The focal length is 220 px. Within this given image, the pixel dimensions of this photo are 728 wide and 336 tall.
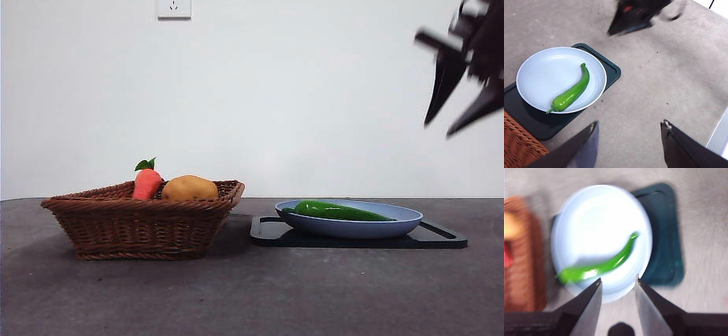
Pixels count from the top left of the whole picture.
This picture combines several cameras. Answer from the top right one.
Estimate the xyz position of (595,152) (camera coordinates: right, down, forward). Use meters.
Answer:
(-0.011, 0.039, 0.123)

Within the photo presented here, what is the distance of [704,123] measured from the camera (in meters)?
0.520

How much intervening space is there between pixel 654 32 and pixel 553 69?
350 mm

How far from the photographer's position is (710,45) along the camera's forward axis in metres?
0.705

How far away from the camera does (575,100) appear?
506mm

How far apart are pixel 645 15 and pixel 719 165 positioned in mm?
368

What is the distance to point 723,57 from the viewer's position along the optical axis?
2.222ft

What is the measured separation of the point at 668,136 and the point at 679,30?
68.7 cm

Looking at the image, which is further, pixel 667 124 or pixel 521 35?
pixel 521 35

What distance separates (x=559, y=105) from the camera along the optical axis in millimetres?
467

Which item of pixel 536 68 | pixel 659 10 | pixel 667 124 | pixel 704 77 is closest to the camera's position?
pixel 667 124

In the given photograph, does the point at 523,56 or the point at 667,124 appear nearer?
the point at 667,124

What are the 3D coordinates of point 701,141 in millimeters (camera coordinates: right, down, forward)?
(198, 134, 490)

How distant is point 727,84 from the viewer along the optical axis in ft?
1.999

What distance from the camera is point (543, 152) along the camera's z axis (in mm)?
374

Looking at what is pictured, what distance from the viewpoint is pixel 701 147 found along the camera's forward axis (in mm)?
93

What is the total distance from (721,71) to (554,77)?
1.572ft
